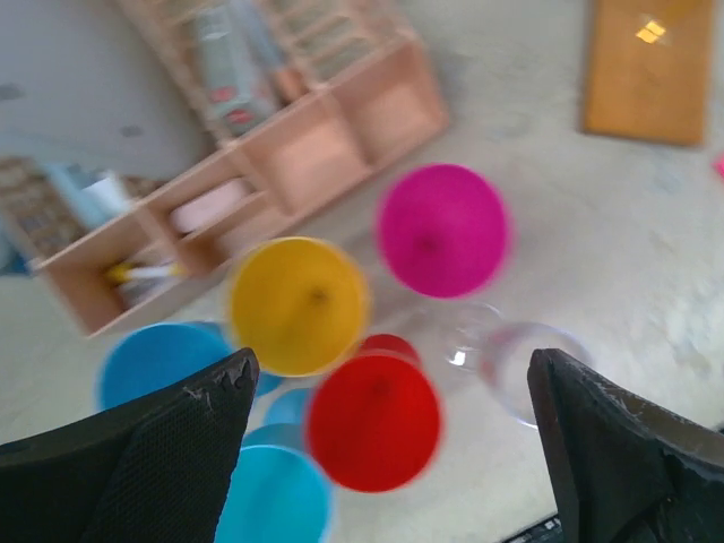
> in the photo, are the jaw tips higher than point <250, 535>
yes
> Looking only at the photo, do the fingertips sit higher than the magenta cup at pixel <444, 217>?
no
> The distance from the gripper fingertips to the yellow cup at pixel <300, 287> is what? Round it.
0.20 m
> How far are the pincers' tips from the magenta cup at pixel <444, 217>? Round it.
0.18 m
